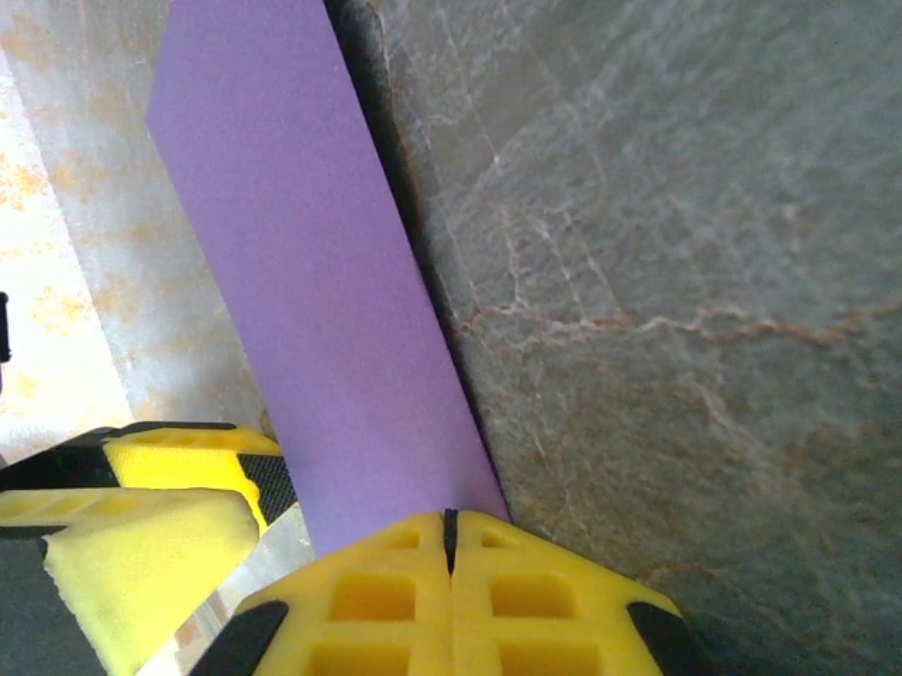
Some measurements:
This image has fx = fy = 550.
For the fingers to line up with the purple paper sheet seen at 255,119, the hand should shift 4.1cm to the left.
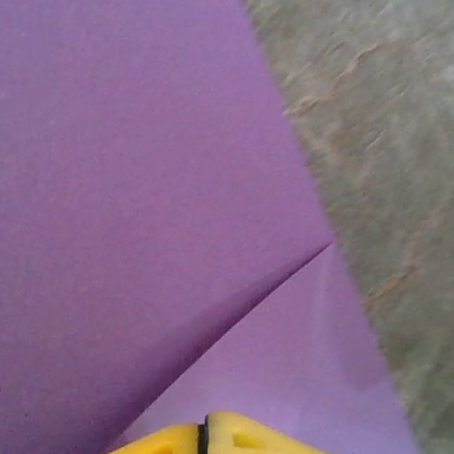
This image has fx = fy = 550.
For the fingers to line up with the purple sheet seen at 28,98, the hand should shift 3.5cm to the left.
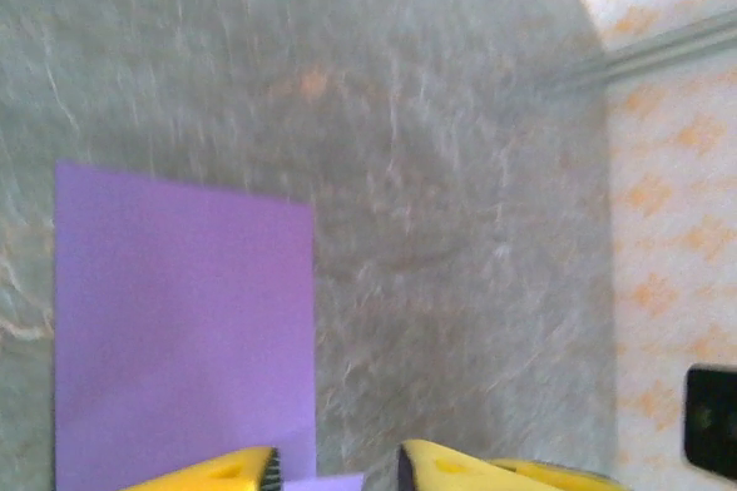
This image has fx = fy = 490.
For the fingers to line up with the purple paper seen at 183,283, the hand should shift 4.9cm to the left.
